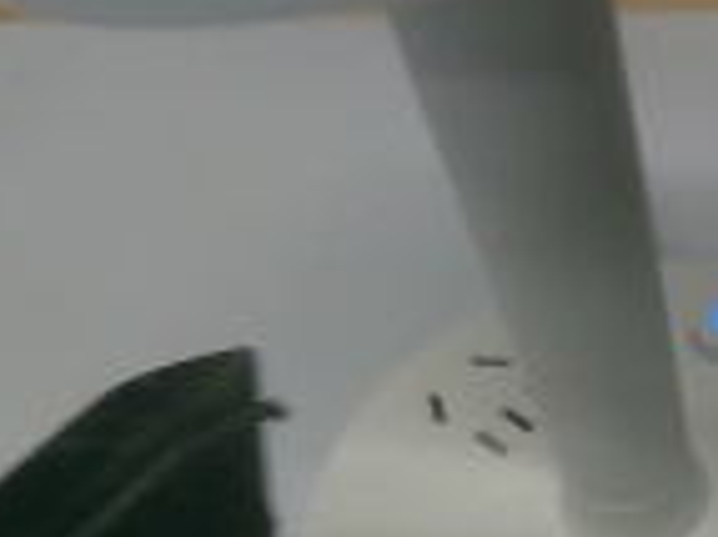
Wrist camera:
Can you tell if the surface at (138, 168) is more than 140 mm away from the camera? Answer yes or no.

Yes

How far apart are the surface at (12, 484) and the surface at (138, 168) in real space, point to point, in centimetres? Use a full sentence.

The vector from the surface at (12, 484) to the surface at (138, 168) has a length of 27.6 cm.

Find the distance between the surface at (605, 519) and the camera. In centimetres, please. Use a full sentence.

The surface at (605, 519) lies at roughly 16.1 cm from the camera.

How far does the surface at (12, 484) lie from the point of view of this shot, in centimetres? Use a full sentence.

From where the picture was taken, the surface at (12, 484) is about 7.9 cm away.

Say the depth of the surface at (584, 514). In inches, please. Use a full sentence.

The surface at (584, 514) has a depth from the camera of 6.4 in.

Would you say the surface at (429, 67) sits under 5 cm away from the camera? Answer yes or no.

No

